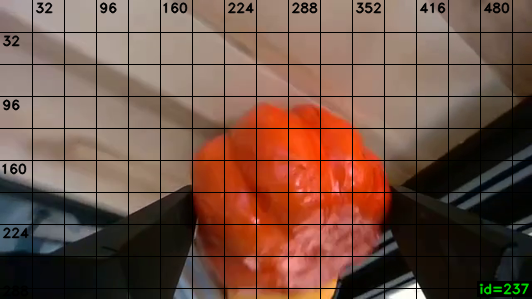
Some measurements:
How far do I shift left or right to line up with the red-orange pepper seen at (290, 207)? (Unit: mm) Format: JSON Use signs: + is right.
{"right_mm": -5}
